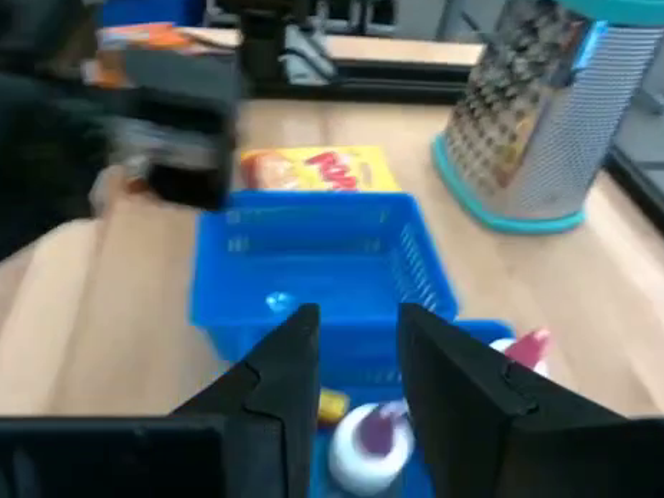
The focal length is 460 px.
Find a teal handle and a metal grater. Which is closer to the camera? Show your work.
Teal handle: at (636, 3), depth ≈ 28.7 cm
Metal grater: at (557, 75), depth ≈ 33.1 cm
Compare the depths: 28.7 < 33.1
Answer: teal handle
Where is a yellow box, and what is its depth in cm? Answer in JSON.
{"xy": [317, 168], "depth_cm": 37.4}
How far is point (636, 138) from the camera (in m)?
2.287
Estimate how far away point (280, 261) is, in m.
0.354
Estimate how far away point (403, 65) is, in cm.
57.3
